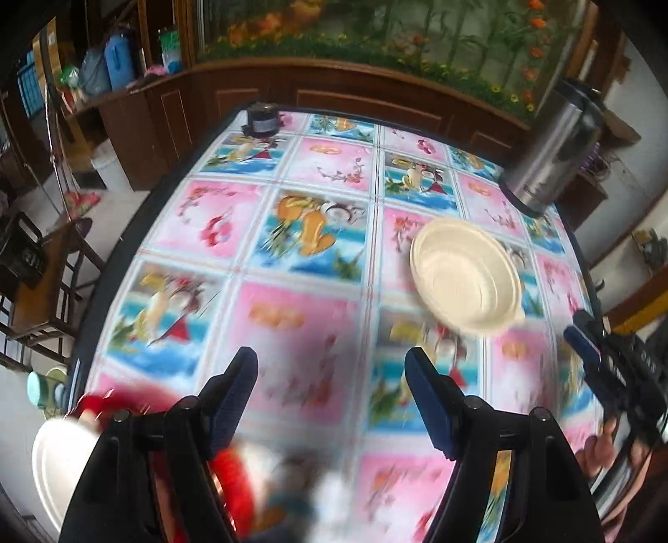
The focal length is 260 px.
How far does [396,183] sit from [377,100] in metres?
0.855

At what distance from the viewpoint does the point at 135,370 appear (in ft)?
0.653

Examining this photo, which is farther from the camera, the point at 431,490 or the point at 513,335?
the point at 513,335

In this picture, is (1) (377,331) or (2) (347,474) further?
(1) (377,331)

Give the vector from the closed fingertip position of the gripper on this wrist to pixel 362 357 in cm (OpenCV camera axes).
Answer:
(3.0, 3.6, 10.7)

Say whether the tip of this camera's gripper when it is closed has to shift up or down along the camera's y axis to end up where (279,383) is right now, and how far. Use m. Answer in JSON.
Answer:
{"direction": "down", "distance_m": 0.056}

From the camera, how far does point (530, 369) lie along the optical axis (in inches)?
9.54

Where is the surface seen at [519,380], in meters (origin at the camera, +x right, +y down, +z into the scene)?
(0.231, 0.119, 0.236)

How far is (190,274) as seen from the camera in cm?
25.8

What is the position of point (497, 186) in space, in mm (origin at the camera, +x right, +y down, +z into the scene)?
(340, -196, 418)

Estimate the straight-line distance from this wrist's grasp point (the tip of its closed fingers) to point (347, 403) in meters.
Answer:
0.114

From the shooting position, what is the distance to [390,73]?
31.38 inches

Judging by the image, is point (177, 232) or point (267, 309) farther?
point (177, 232)

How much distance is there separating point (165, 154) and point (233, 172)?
1187mm

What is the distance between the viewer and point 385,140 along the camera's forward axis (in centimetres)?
42.8

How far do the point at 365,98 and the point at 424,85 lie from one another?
0.275m

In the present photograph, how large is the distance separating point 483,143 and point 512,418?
1.379 metres

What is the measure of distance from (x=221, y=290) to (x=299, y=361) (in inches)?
4.36

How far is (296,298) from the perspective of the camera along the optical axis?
0.851 feet

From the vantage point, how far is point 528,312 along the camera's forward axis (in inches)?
11.15

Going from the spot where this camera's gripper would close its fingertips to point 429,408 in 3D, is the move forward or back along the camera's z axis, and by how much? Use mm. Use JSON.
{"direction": "back", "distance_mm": 48}

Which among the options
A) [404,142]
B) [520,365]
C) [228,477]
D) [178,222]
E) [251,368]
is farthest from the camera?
[404,142]

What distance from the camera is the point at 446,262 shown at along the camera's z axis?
0.982 ft

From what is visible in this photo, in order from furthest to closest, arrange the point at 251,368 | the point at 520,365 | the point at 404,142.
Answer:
the point at 404,142 → the point at 520,365 → the point at 251,368

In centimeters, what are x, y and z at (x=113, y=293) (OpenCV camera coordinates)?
(-26.8, 1.3, 23.3)

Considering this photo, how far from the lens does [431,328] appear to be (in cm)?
25.8

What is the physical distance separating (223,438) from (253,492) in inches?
6.55
